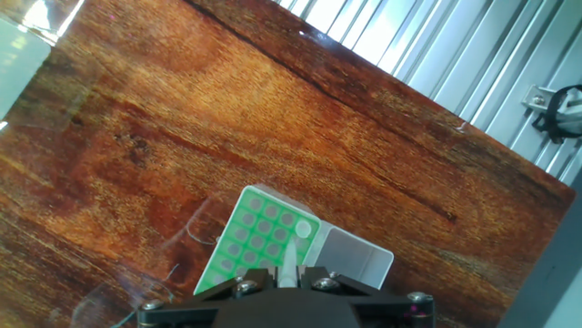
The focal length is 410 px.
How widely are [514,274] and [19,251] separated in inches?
25.74

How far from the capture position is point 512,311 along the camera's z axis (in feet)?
1.858

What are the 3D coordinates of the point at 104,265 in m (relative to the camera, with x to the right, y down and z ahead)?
(-0.249, 0.138, 0.542)

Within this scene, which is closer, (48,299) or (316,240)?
(316,240)

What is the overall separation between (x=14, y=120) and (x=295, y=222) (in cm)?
40.6

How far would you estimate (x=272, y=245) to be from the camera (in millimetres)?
409

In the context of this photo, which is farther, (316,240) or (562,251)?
(562,251)

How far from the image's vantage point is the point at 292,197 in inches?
21.49

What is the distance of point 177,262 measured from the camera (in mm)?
544

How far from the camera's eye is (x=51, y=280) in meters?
0.541

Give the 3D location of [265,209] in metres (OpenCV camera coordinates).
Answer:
(-0.029, 0.049, 0.410)

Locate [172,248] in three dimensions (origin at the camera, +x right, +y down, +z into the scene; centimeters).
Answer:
(-16.0, 11.6, 54.3)

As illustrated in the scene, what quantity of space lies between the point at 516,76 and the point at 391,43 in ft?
0.565

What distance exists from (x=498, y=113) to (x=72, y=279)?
605mm

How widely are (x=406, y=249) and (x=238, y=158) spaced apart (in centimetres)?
25.3

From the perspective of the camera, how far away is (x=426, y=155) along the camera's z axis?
1.797 ft

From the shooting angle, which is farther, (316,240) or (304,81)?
(304,81)

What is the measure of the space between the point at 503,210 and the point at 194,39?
1.535 ft

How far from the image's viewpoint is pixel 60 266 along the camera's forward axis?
0.541 m

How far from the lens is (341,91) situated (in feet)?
1.792

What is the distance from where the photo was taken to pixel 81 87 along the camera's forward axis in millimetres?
541
